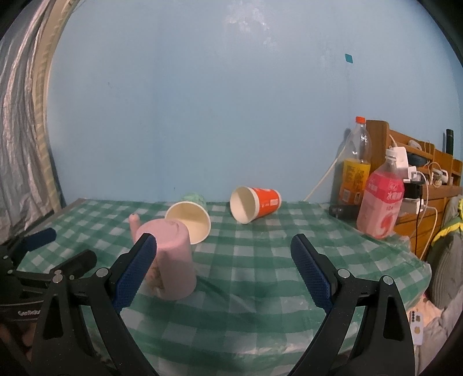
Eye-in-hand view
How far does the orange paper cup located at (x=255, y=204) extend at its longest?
Around 0.121 metres.
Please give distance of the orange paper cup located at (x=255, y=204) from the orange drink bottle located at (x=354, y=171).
Around 0.286 metres.
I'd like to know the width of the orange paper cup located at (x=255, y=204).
Around 0.070 metres.
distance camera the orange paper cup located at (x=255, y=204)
Around 0.360 metres.
